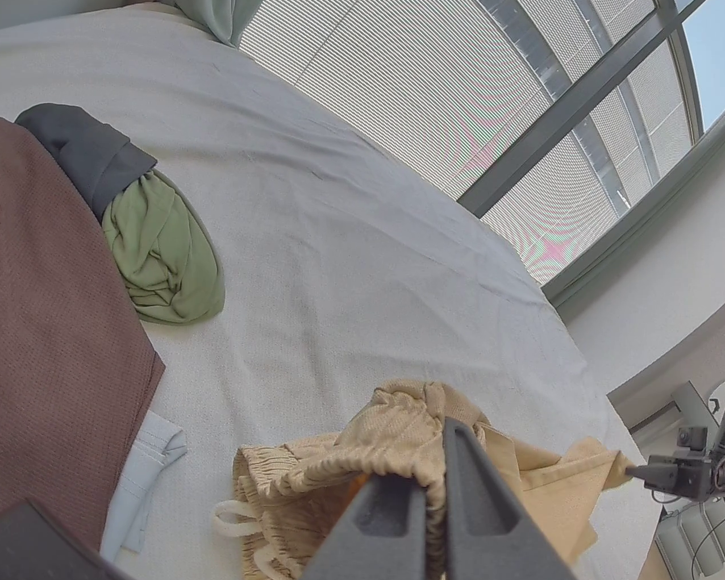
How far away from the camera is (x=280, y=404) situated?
24.0 cm

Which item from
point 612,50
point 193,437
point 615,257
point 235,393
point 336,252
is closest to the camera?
point 193,437

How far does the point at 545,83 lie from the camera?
1007 millimetres

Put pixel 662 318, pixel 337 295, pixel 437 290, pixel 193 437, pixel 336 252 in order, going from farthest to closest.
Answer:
1. pixel 662 318
2. pixel 437 290
3. pixel 336 252
4. pixel 337 295
5. pixel 193 437

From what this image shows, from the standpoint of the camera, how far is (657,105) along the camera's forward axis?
0.929m

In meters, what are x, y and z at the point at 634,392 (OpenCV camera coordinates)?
(2.049, 0.864, 1.602)

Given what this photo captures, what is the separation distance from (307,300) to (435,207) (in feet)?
2.538

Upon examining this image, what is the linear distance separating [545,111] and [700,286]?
1465 mm

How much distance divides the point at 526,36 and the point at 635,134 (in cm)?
91.3

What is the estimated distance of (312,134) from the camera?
2.210 feet

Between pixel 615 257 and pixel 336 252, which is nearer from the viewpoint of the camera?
pixel 336 252

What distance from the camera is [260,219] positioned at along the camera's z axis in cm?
36.8

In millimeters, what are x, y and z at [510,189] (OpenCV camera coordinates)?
(737, -514, 1311)

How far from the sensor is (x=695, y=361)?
128.6 centimetres

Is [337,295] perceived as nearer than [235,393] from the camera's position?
No

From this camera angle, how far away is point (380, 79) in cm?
98.5

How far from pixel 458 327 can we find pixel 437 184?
108.5cm

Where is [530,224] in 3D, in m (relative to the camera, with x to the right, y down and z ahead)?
(0.955, -0.375, 1.482)

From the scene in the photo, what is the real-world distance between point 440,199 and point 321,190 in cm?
74.4

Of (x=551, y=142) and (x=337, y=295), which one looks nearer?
(x=337, y=295)

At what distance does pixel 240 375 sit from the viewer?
237 millimetres

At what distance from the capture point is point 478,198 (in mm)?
1380

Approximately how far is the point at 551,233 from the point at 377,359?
5.595 feet
